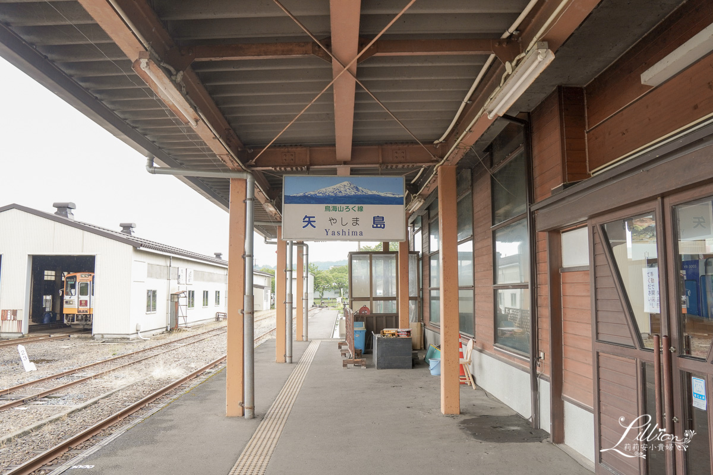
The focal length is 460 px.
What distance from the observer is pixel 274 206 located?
32.1 feet

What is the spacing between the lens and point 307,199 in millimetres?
6414

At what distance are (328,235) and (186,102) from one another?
2573 millimetres

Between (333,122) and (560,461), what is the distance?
15.5 ft

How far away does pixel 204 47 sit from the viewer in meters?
4.16

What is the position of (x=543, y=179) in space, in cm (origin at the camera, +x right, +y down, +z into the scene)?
(224, -69, 557)

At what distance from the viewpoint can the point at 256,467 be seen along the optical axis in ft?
15.0

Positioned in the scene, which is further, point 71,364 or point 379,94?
point 71,364

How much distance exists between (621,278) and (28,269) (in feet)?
72.8

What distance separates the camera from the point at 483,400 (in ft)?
24.0

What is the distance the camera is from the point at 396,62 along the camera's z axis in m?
4.60

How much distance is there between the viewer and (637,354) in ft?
11.8

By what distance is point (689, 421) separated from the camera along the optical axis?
307 cm

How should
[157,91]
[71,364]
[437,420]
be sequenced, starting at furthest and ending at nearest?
[71,364] → [437,420] → [157,91]

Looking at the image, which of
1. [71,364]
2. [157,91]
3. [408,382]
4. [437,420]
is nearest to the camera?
[157,91]

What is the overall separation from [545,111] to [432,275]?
7.72 m

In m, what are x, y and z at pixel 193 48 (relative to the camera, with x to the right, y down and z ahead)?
(-1.45, -1.69, 4.16)

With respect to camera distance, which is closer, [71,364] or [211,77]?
[211,77]

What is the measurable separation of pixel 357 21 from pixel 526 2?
1.41 meters

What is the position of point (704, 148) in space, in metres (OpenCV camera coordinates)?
(2.09, -0.53, 2.79)

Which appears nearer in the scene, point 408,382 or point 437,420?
point 437,420

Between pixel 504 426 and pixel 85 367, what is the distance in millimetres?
9950

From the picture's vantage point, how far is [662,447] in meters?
3.30
